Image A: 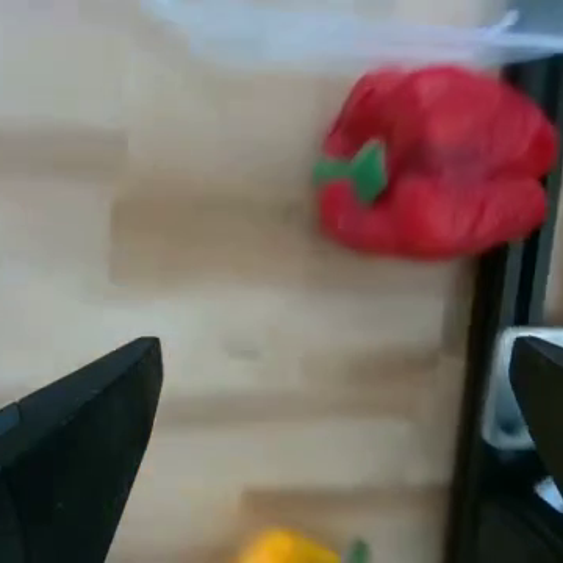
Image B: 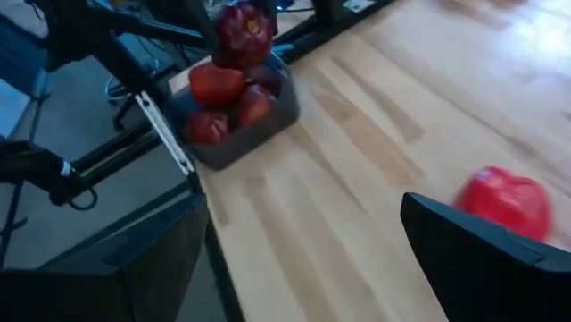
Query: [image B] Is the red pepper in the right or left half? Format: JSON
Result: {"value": "right"}
